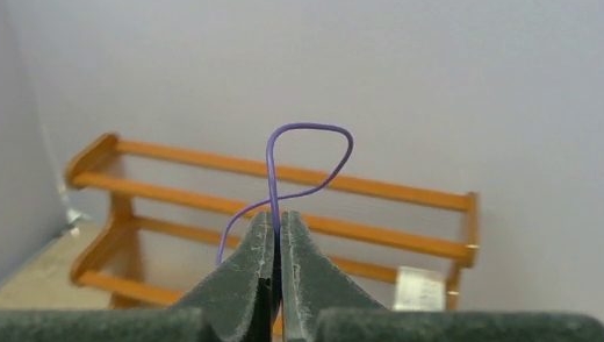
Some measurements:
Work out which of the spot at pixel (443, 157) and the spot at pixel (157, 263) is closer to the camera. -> spot at pixel (443, 157)
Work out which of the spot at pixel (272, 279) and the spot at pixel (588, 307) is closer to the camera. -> spot at pixel (272, 279)
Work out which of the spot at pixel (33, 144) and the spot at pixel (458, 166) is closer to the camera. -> spot at pixel (458, 166)
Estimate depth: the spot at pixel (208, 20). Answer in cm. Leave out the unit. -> 65.8
